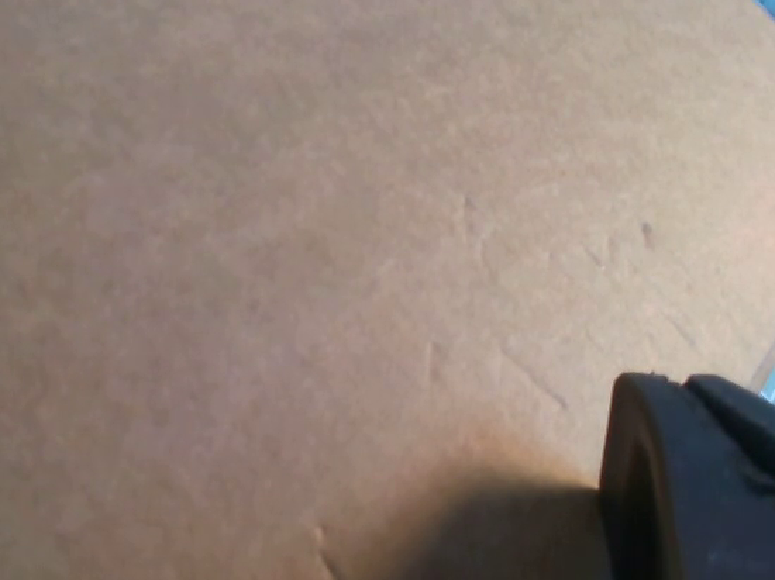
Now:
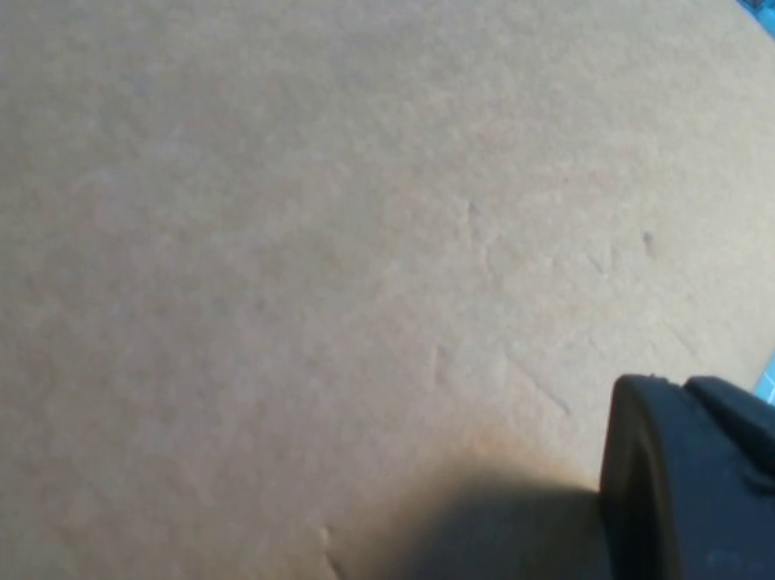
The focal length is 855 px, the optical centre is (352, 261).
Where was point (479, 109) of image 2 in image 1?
[476, 102]
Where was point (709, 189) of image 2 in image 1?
[710, 178]
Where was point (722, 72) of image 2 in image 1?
[723, 59]
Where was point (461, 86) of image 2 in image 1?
[457, 80]
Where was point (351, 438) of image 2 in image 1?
[345, 437]
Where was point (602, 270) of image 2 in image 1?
[600, 263]
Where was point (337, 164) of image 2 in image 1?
[331, 161]
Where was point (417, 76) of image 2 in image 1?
[412, 71]
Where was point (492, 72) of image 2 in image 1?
[489, 65]
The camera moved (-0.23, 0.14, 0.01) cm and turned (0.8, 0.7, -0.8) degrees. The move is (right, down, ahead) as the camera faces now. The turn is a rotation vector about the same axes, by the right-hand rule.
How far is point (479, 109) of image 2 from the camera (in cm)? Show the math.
In image 1: (476, 102)
Lens distortion: small
Corrected for the turn = (476, 102) rotated by (-0.8, -0.7, 0.8) degrees = (467, 116)
Shift in x = 467 − 479 = -12 px
Pixels from centre = 467 − 352 = 115 px
Depth = (focal length × move right − pixels from centre × move ahead) / shift = (855 × (-0.23) − 115 × 0.01) / (-12) = (-196.65 − 1.15) / (-12) = -197.8 / (-12) = 16.5 cm
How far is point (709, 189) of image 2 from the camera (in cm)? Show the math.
In image 1: (710, 178)
Lens distortion: small
Corrected for the turn = (710, 178) rotated by (-0.8, -0.7, 0.8) degrees = (698, 195)
Shift in x = 698 − 709 = -11 px
Pixels from centre = 698 − 352 = 346 px
Depth = (focal length × move right − pixels from centre × move ahead) / shift = (855 × (-0.23) − 346 × 0.01) / (-11) = (-196.65 − 3.46) / (-11) = -200.11 / (-11) = 18.2 cm
